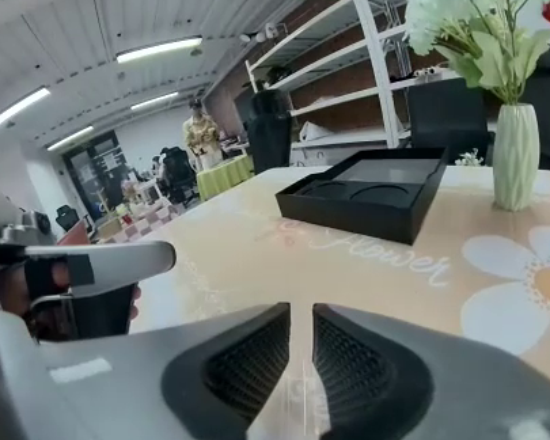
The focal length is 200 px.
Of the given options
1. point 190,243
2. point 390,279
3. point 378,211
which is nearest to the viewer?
point 390,279

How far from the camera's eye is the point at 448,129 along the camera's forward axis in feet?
2.903

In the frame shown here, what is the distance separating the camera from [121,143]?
4601 mm

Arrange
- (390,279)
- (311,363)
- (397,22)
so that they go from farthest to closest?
(397,22)
(390,279)
(311,363)

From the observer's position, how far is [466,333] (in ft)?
0.318

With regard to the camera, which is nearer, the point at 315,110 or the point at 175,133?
the point at 315,110

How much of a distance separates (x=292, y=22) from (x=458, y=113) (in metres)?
2.732

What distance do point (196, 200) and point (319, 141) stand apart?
3.353 metres

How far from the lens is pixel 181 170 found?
14.171 feet

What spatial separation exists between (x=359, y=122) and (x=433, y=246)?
257.7 centimetres

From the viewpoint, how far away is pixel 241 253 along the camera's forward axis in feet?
0.989

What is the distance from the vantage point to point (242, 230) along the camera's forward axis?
0.369 metres

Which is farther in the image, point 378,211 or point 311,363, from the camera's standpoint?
point 378,211

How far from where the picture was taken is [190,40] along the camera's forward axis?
2157mm

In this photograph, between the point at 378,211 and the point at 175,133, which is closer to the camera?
the point at 378,211

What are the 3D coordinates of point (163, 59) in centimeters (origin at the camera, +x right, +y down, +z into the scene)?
(-214.2, -286.8, 293.0)

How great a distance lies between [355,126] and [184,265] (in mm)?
2640

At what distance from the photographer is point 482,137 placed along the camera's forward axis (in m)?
0.743

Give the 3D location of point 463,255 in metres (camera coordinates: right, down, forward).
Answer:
(0.177, 0.038, 0.147)

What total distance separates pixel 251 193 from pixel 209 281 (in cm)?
32.5

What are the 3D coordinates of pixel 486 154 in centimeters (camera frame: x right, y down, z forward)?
(118.0, -35.2, 75.7)

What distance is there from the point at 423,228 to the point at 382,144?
2.274m

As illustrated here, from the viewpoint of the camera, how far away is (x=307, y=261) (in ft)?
0.773
